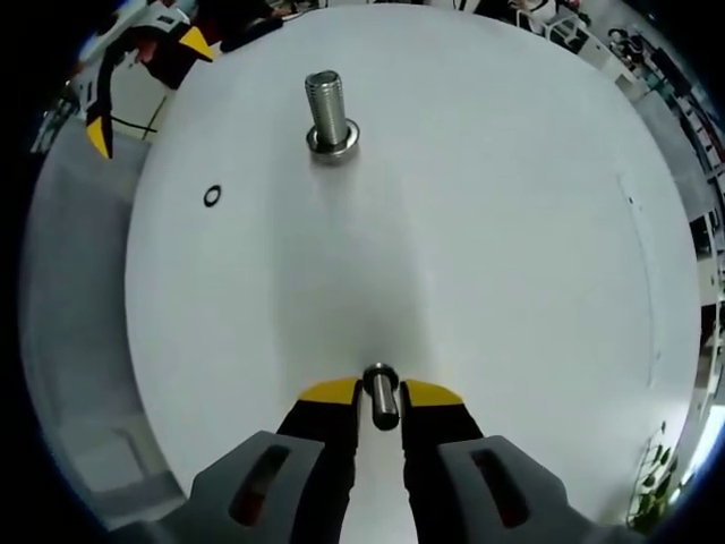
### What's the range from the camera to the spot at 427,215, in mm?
149 mm

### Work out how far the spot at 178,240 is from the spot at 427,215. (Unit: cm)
19.1 cm

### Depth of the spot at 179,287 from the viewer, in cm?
14.0 cm

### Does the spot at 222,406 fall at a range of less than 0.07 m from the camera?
no

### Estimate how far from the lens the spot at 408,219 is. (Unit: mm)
148 mm

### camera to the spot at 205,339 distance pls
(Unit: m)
0.135 m

